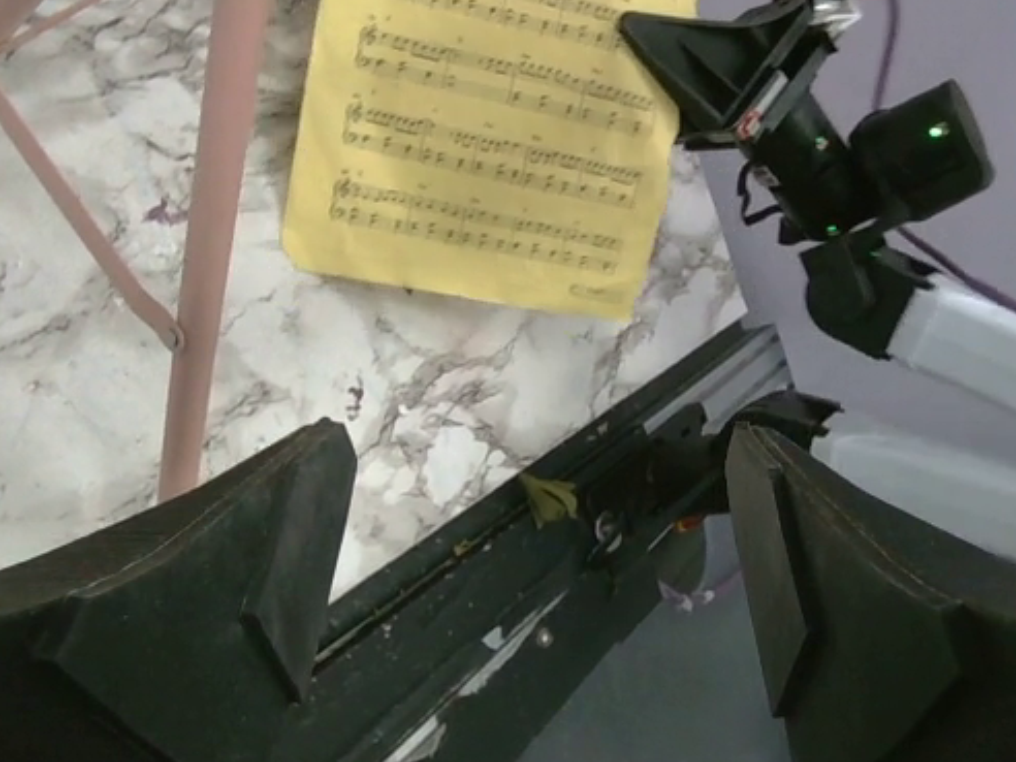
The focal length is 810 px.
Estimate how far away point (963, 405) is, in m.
0.812
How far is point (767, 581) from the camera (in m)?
0.124
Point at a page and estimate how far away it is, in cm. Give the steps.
Pixel: (488, 133)
Endpoints: (315, 25), (650, 80)
Apparent size = √((650 - 315)² + (80 - 25)²) = 339 px
True size ≈ 17.8 cm
Distance = focal length × true size / apparent size = 810 × 17.8 / 339 = 42.5 cm
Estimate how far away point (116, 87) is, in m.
0.374
